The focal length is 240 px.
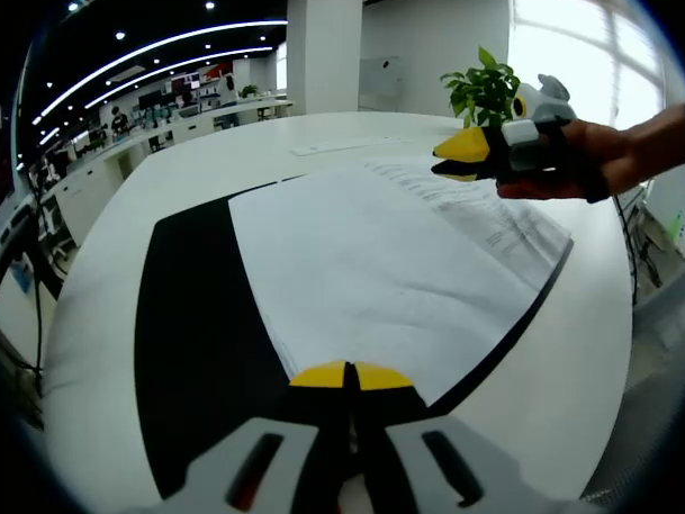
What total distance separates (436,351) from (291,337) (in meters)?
0.087

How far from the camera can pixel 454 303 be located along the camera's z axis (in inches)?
5.84

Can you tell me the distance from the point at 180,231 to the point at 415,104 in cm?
311.2

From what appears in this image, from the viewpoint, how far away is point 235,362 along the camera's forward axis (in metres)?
0.122

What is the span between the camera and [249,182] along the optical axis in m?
0.320

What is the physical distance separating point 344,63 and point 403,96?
0.886m

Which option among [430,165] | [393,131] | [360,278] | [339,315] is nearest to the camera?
[339,315]

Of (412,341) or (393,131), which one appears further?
(393,131)

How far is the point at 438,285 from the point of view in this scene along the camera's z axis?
0.529ft

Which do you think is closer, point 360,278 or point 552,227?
point 360,278

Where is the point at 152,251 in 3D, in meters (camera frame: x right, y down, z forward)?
(-0.210, -0.005, 0.200)

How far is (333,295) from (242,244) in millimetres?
105

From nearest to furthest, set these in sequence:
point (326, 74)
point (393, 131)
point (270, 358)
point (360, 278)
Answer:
point (270, 358) < point (360, 278) < point (393, 131) < point (326, 74)

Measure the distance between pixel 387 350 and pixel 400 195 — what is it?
0.625 ft

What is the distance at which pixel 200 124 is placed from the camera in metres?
1.585

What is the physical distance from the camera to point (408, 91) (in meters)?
2.413

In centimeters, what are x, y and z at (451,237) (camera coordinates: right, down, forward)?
(10.1, -1.8, 20.3)

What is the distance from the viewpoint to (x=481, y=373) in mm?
114

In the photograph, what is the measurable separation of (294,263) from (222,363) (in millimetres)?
95

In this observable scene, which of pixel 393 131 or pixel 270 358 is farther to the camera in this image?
pixel 393 131

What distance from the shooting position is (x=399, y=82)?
243.6 centimetres

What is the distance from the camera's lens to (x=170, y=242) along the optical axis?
0.211 m

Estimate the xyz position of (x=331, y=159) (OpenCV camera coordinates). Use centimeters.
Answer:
(-2.0, -17.1, 39.1)
